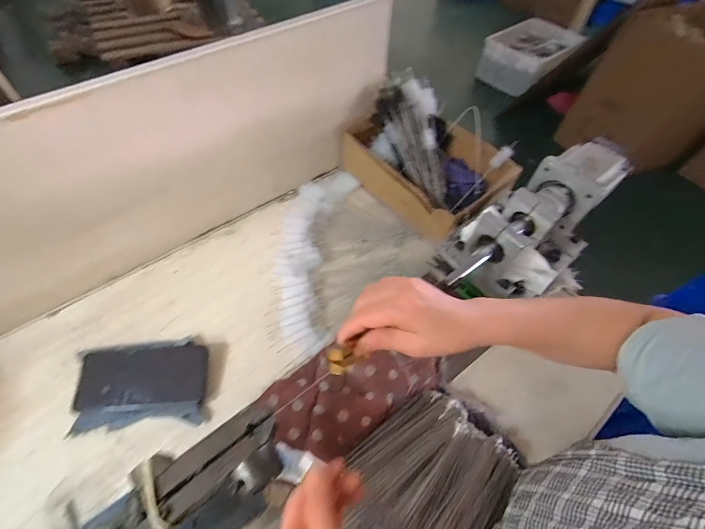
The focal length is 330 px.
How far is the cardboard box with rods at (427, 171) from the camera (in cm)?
60.7
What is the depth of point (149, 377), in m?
0.435
